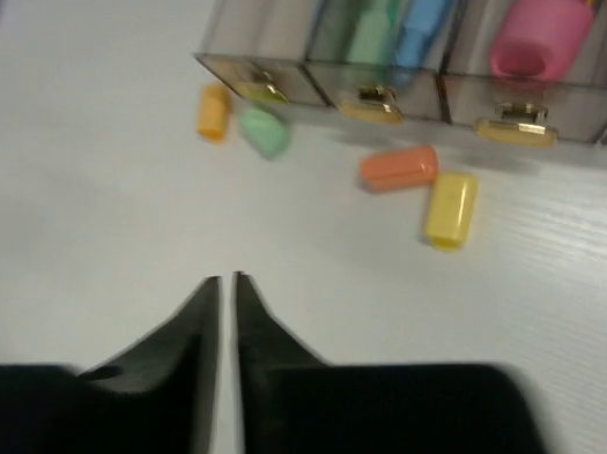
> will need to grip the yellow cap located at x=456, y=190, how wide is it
About 22 millimeters
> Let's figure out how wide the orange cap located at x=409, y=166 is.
About 23 millimeters
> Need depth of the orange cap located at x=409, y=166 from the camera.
About 281 millimeters
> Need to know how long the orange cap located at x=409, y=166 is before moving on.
About 46 millimeters
